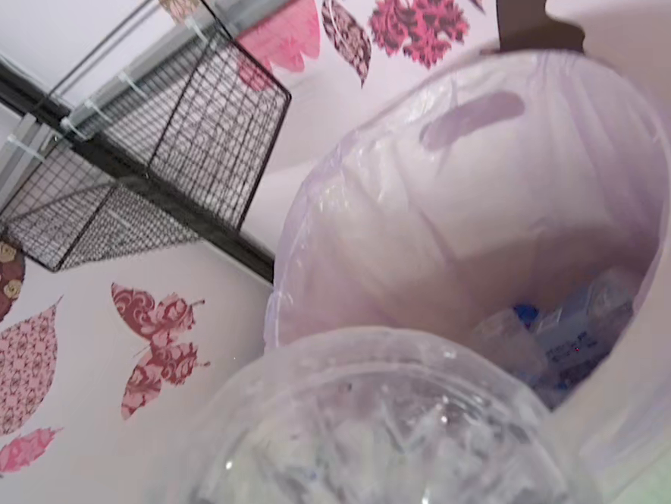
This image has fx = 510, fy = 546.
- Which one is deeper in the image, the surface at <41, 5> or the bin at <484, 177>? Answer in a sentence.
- The surface at <41, 5> is the more distant one.
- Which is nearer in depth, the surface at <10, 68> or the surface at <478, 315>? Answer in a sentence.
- I'd say the surface at <478, 315>.
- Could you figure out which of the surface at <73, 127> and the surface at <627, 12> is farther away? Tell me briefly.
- Farther: the surface at <73, 127>
